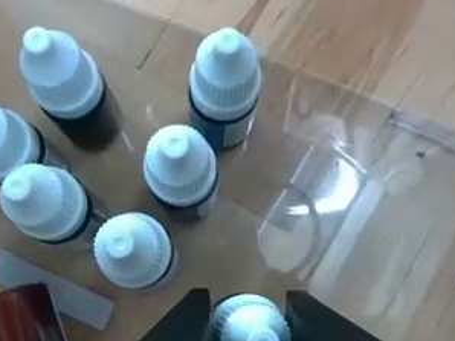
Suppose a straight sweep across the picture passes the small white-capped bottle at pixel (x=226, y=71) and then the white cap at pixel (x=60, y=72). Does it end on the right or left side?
left
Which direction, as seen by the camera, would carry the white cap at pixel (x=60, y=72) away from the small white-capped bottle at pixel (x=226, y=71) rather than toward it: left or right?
left
